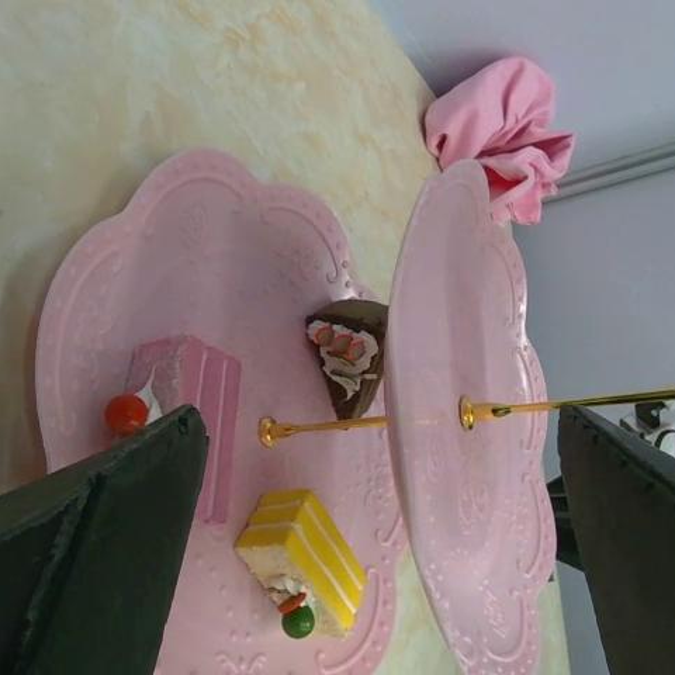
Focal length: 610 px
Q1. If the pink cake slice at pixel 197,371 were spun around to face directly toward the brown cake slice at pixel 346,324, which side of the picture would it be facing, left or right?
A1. right

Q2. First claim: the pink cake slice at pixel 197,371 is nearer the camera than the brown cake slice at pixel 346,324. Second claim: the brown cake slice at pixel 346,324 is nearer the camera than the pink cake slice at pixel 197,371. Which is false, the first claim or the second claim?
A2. the second claim

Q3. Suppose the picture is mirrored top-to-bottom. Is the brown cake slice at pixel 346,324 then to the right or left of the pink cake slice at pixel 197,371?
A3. right

